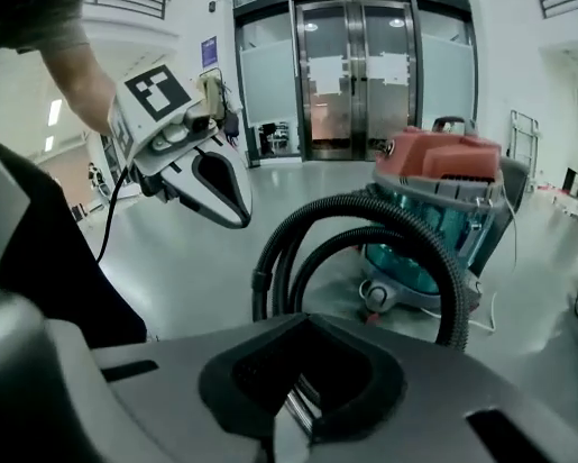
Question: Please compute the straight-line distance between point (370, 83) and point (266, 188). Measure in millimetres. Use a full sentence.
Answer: The 3D distance between point (370, 83) and point (266, 188) comes to 2042 millimetres.

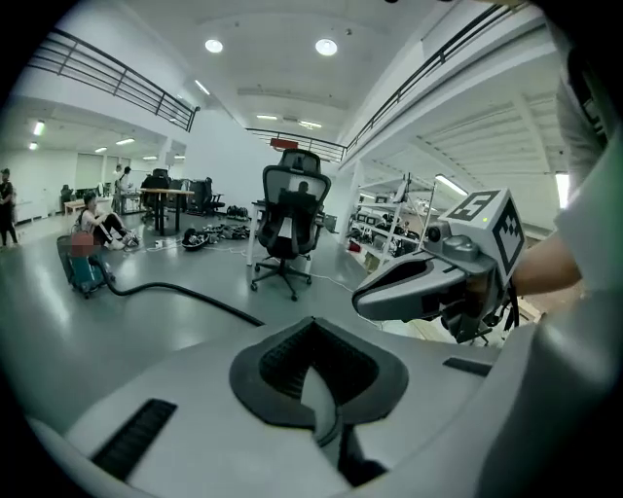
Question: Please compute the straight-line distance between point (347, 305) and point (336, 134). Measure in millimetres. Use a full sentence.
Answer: The 3D distance between point (347, 305) and point (336, 134) comes to 9326 millimetres.

